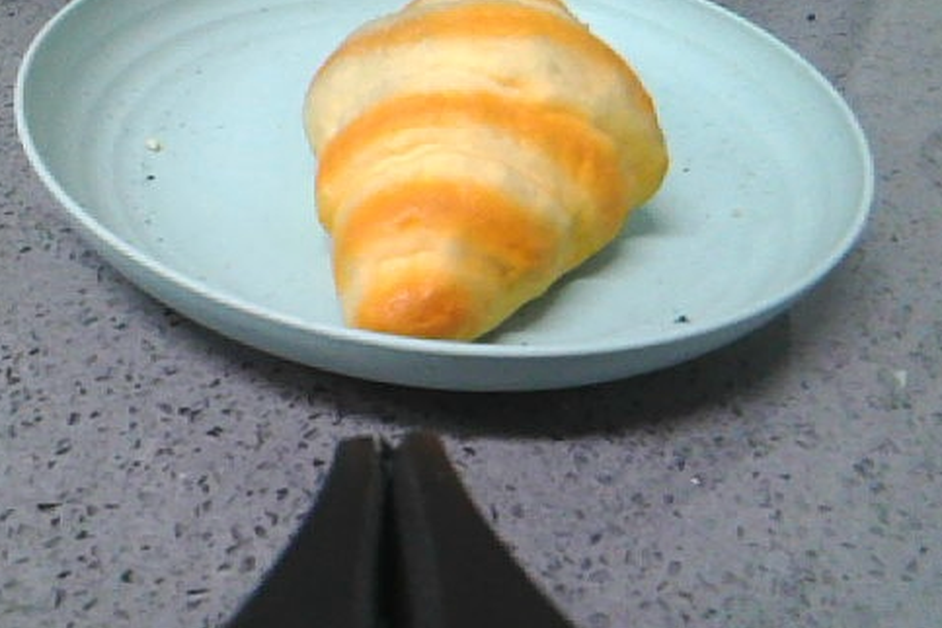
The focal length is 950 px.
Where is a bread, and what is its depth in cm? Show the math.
Location: (486, 137)
Endpoints: (334, 242), (609, 49)
Size in pixels = sqrt((609 - 334)^2 + (242 - 49)^2) = 336 px
Physical size ≈ 7.4 cm
Depth = focal length * physical size / size in pixels = 950 * 7.4 / 336 = 20.9 cm
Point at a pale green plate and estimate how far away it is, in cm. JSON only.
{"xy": [162, 84], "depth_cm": 26.9}
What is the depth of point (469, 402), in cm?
18.8
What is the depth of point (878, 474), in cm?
18.2
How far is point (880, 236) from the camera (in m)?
0.25
